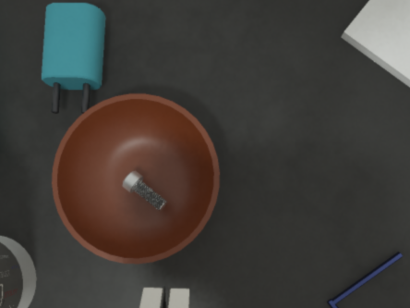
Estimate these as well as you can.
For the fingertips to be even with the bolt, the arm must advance 0.106 m.
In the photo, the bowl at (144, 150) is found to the left of the gripper.
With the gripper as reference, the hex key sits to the right.
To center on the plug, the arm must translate left.
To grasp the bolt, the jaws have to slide left.
